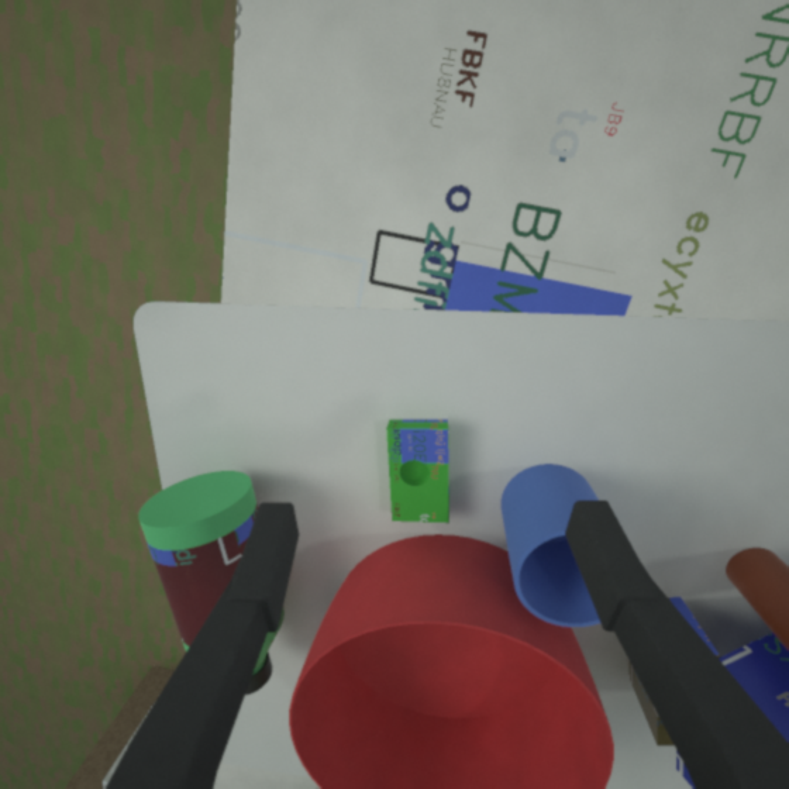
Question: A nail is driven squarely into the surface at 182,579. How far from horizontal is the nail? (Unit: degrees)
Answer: about 90 deg

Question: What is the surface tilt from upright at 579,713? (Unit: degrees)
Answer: about 5 deg

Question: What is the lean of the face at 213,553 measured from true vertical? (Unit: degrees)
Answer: about 53 deg

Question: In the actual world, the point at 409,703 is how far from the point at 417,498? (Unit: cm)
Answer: about 19 centimeters

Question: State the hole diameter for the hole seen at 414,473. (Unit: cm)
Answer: about 2 centimeters

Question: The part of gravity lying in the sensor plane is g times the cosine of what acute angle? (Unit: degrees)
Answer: about 70 deg

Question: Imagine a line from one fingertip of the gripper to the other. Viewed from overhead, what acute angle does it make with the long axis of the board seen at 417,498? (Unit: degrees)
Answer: about 88 deg

